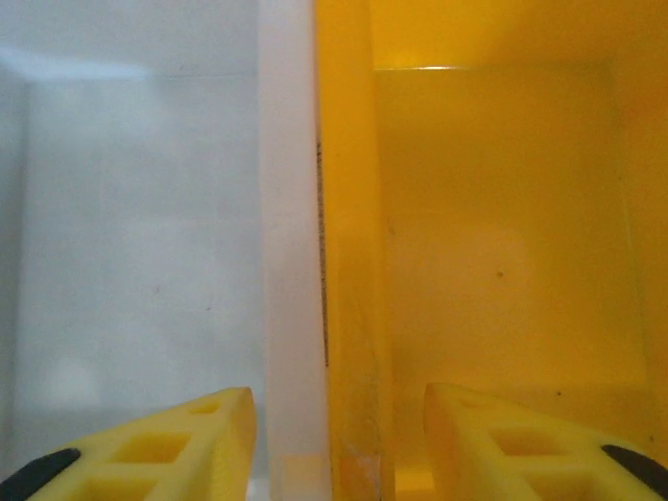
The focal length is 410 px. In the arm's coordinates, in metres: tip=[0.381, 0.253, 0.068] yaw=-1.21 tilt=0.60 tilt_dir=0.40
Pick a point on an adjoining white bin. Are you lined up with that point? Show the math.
Adjoining white bin: at (140, 232)
Spot straight below the gripper: (340, 405)
Gap right in the image ≈ -0.071 m
Gap up in the image ≈ 0.052 m
Image right, in the arm's axes = (cos(yaw), sin(yaw)) = (cos(-1.21), sin(-1.21)) = (0.353, -0.936)
Image up, in the arm's axes = (-sin(yaw), cos(yaw)) = (0.936, 0.353)
Move = gap right × image right + gap up × image up = -0.071 × (0.353, -0.936) + 0.052 × (0.936, 0.353) = (0.024, 0.085) m
Target = tip + move = (0.381, 0.253) + (0.024, 0.085) = (0.405, 0.338) m
Distance to move = √(0.024² + 0.085²) = 0.088 m
Lined up (within 0.02 m)? 0.088 ≥ 0.02, so no
